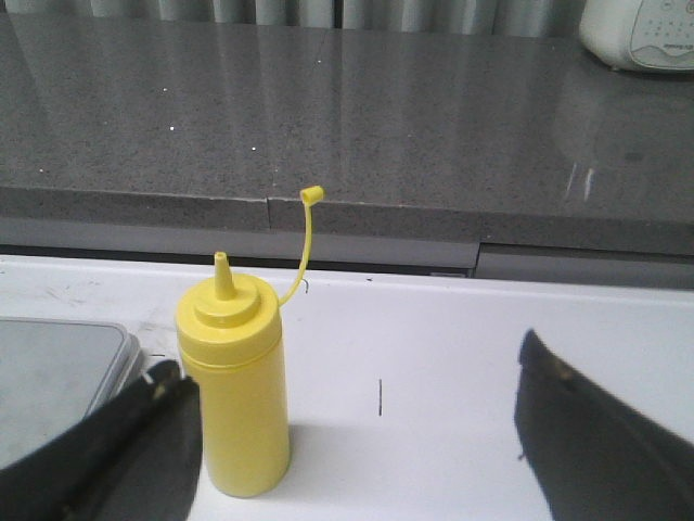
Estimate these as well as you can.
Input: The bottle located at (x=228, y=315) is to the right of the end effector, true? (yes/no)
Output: no
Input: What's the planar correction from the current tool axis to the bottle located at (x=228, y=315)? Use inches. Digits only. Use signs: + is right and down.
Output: (-2.7, 2.7)
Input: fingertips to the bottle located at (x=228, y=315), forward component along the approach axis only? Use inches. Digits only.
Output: 6.5
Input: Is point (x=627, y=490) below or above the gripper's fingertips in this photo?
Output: below
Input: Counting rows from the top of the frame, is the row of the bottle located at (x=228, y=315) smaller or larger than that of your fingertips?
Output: smaller
